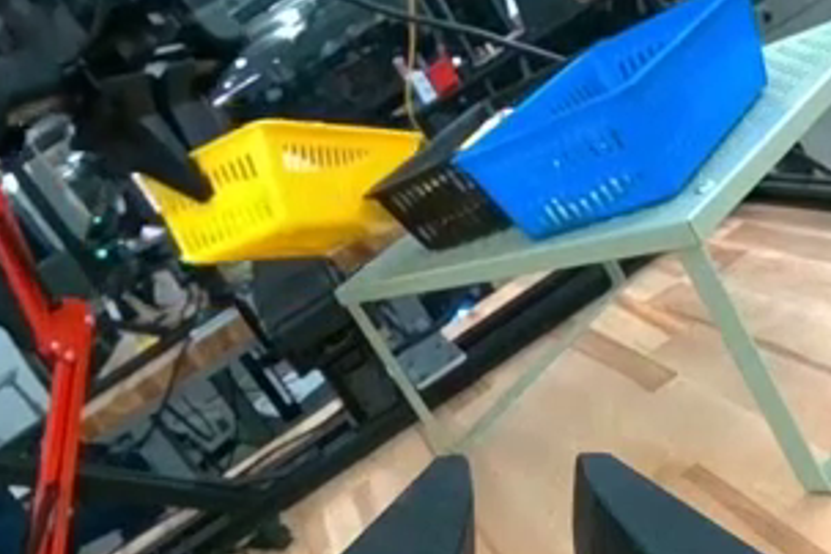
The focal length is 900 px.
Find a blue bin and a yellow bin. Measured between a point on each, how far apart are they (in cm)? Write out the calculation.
Blue bin: at (607, 141), depth ≈ 39.9 cm
Yellow bin: at (297, 171), depth ≈ 50.4 cm
Offset in the image plane ≈ 15.7 cm
Depth offset = 50.4 - 39.9 = 10.5 cm
Total distance = √(offset in the image plane² + depth offset²) = √(15.7² + 10.5²) = 18.9 cm
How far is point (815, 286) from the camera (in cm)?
58.9
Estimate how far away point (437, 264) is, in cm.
51.3
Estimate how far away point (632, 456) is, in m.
0.540
